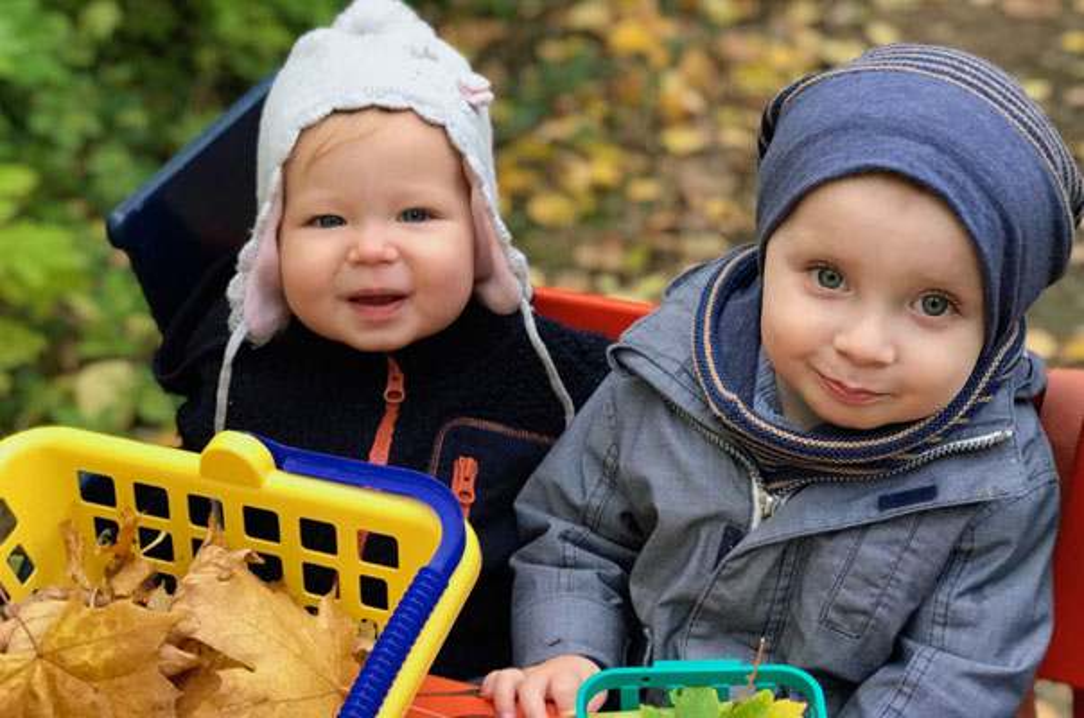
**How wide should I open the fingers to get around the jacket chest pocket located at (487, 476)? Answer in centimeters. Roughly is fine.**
That'd be about 8cm.

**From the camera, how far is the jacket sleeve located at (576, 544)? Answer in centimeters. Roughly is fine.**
About 102cm from the camera.

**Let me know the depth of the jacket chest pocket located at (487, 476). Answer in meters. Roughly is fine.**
Roughly 1.06m from the viewpoint.

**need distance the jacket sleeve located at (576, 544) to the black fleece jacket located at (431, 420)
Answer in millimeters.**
Approximately 118mm.

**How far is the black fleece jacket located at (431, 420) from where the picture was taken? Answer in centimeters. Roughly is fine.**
It's 107cm away.

